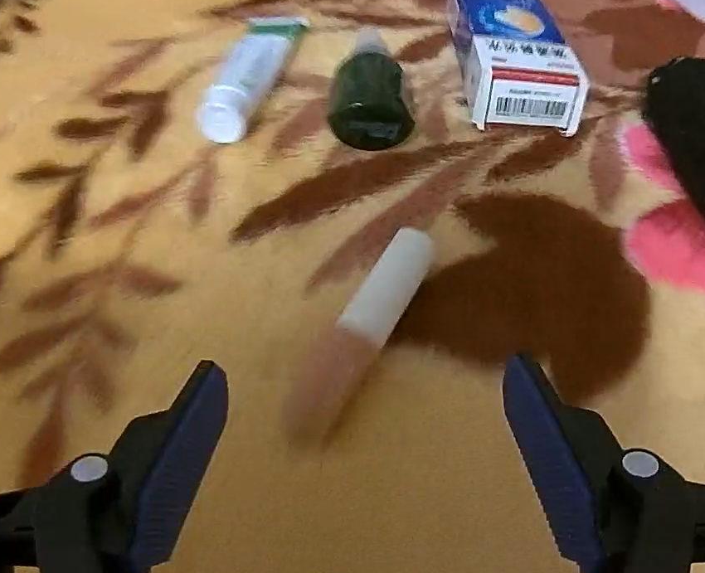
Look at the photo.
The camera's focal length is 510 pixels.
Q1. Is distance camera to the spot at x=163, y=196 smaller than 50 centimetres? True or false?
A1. True

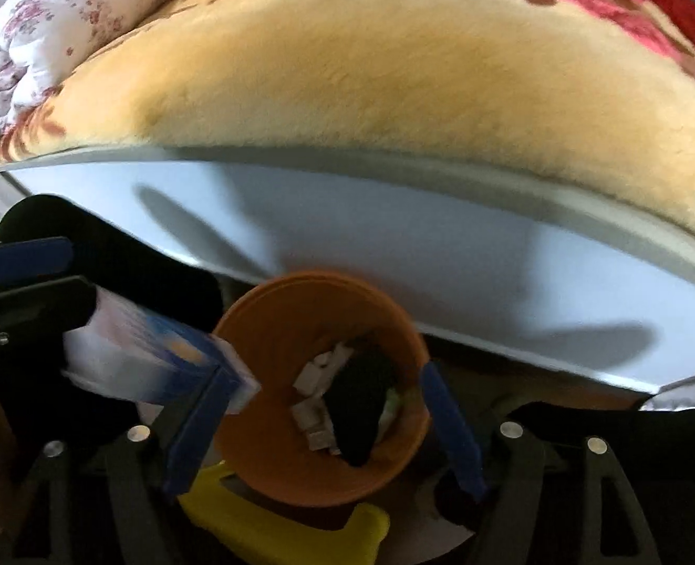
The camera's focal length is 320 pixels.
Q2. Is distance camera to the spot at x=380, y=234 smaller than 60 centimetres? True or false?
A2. True

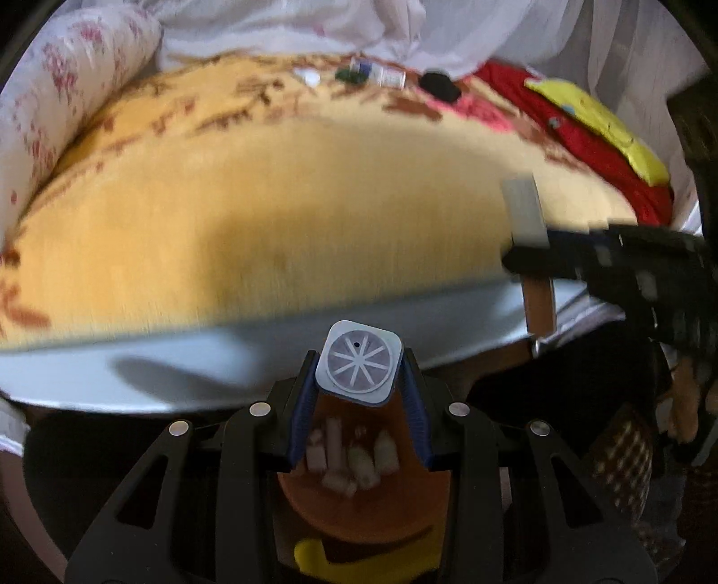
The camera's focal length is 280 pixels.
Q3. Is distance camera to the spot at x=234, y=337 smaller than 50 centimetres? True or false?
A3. True

